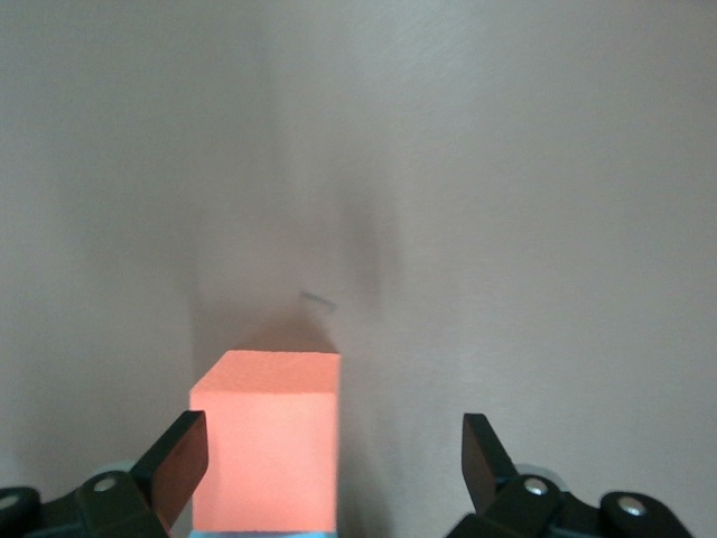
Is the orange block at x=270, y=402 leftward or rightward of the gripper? left
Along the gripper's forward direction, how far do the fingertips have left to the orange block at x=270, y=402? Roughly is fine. 1 cm
